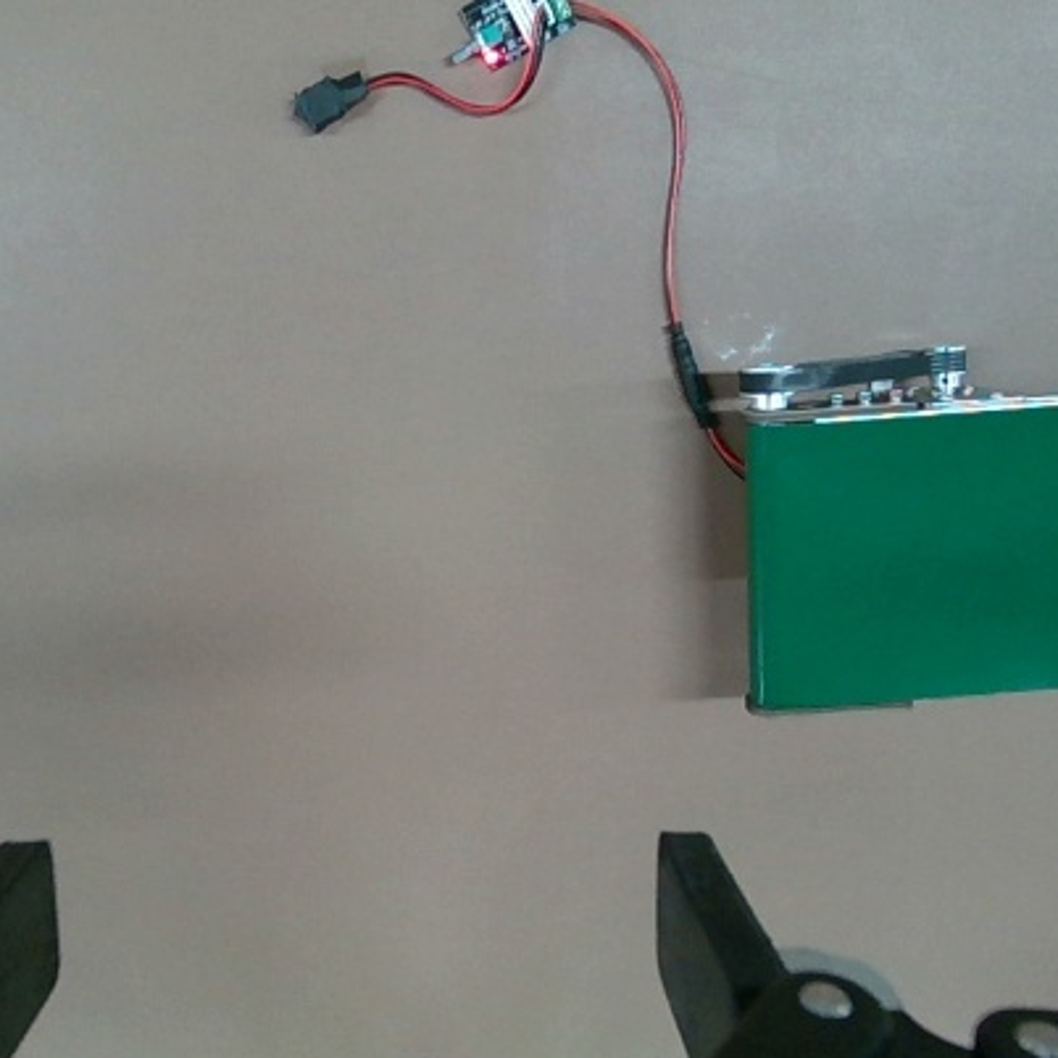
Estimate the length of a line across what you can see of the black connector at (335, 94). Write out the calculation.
True size ~ 3.8 cm
Edge pixels: (301, 117), (362, 77)
Apparent size = sqrt((362 - 301)**2 + (117 - 77)**2) = 73 px
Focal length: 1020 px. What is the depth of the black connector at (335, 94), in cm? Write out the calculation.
Depth = focal length * true size / apparent size = 1020 * 3.8 / 73 = 53.1 cm
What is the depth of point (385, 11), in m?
0.52
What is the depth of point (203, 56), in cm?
52.9
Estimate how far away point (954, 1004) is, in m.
0.63
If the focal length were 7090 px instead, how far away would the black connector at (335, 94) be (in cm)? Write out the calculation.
Depth = focal length * true size / apparent size = 7090 * 3.8 / 73 = 369.1 cm
